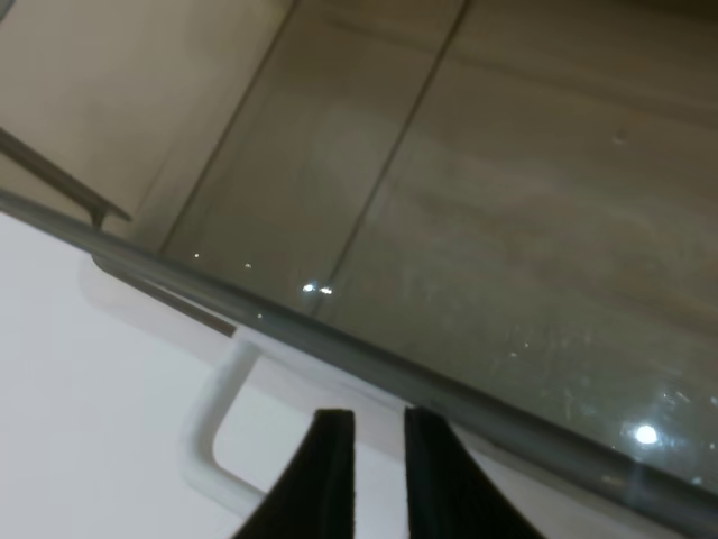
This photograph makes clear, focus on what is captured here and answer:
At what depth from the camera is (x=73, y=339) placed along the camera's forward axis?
26.8 cm

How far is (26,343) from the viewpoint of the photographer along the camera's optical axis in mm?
273

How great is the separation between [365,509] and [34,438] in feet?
0.43

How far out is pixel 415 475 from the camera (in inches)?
3.92

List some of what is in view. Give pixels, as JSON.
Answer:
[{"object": "handle", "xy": [201, 439]}]

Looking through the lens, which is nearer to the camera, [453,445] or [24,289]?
[453,445]

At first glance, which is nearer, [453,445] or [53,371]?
[453,445]

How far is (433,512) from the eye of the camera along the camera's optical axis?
0.09 meters

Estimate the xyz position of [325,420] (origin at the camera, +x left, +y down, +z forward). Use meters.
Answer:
(0.006, 0.024, 0.111)

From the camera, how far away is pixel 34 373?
0.27m

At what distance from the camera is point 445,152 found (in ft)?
0.85

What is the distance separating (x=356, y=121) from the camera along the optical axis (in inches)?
10.75

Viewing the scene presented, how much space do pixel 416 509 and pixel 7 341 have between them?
0.23m

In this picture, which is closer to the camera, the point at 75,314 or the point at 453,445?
the point at 453,445

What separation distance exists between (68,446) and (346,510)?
0.633 feet

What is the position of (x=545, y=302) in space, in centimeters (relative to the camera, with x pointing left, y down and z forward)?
(-6.2, 1.1, 23.2)

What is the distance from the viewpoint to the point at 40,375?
0.875 feet
